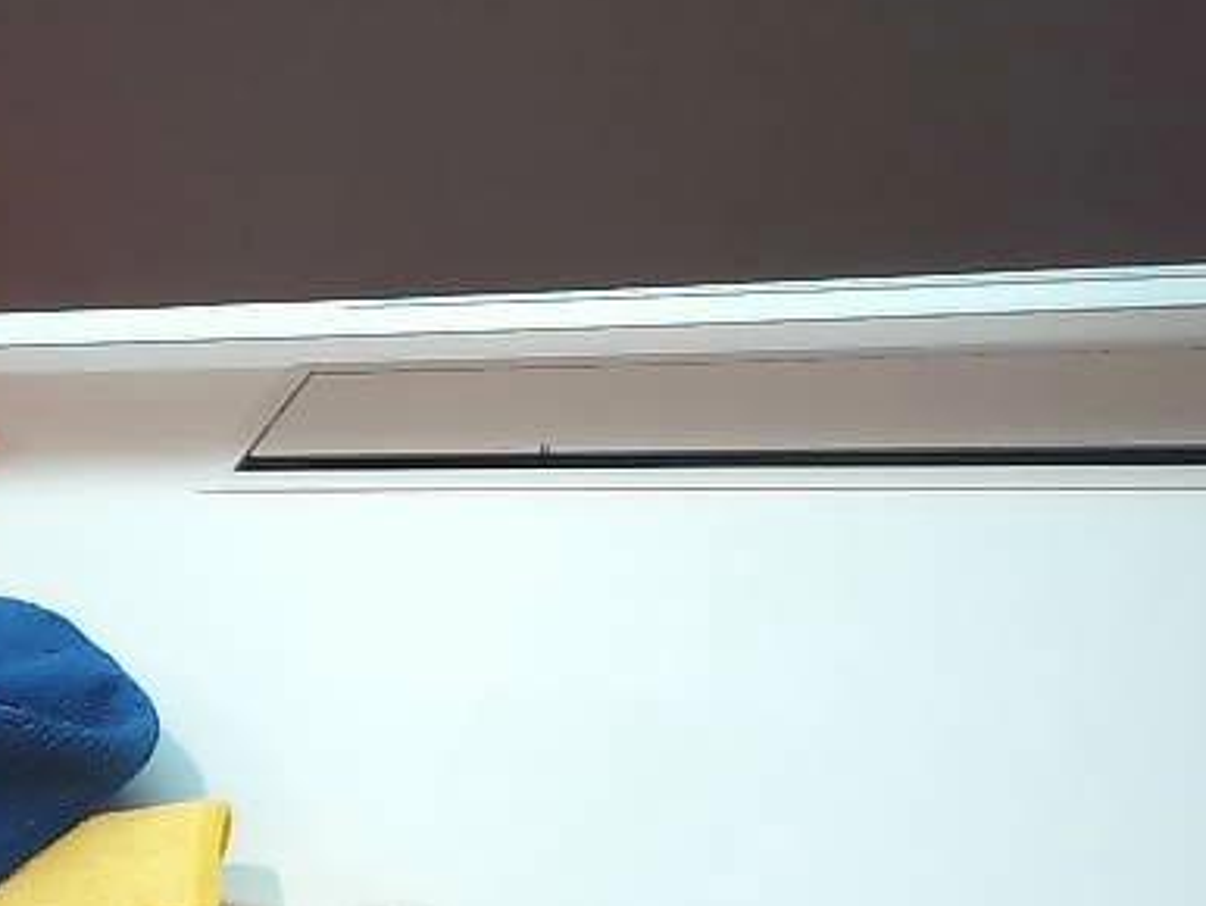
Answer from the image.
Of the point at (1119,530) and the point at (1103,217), the point at (1119,530) is lower.
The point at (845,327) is 0 mm above the work surface.
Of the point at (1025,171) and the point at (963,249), the point at (963,249) is lower.
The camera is 243 mm above the work surface.
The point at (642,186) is 67 mm above the work surface.
